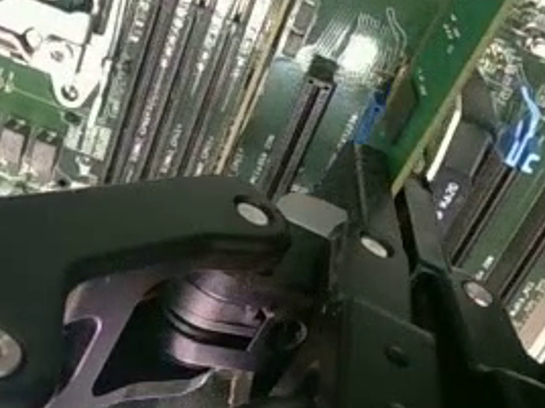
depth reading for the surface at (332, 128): 245 mm
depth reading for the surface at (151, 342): 111 mm
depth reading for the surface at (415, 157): 158 mm
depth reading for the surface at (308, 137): 244 mm
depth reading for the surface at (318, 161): 251 mm
